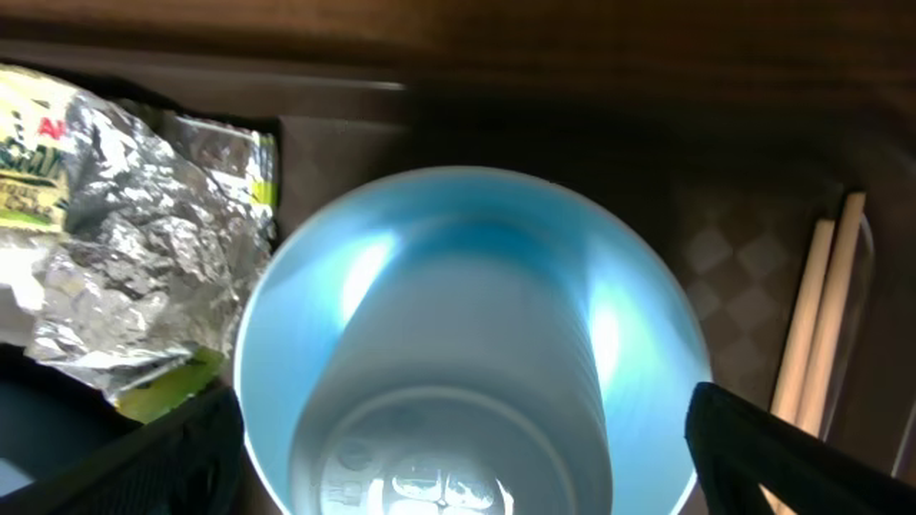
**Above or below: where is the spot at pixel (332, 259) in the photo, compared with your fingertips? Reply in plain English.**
In the photo, the spot at pixel (332, 259) is above the fingertips.

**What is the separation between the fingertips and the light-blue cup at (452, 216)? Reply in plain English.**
Estimated at 4.6 cm.

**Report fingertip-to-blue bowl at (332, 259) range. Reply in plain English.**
My estimate: 5.0 cm.

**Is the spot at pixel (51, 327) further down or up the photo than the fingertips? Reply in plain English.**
The spot at pixel (51, 327) is further up in the photo.

